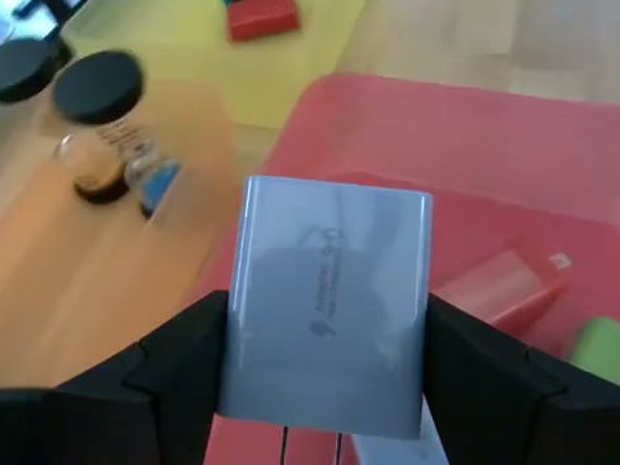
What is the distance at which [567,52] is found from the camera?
1.010 feet

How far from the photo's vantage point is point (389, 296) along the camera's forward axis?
0.09 m

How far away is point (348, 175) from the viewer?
0.27 metres

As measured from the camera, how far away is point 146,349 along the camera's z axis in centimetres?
6.9

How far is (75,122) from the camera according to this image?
0.601ft

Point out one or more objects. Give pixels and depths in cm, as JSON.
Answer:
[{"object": "lavender-blue charger block", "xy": [328, 308], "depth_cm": 9.1}]

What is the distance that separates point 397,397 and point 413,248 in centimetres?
3.2

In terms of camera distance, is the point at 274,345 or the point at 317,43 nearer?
the point at 274,345

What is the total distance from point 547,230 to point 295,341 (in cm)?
19.7

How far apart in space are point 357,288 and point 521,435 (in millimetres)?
40

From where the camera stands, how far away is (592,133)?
200mm

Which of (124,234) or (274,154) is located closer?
(274,154)

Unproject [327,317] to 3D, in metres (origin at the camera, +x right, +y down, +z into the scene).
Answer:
(0.004, 0.018, 0.091)

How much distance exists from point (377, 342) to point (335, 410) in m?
0.02

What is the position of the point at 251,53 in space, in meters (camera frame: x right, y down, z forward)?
(-0.050, -0.151, 0.351)

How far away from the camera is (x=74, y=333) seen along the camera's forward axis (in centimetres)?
23.0

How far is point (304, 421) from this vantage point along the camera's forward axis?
0.286 feet

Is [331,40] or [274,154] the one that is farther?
[331,40]
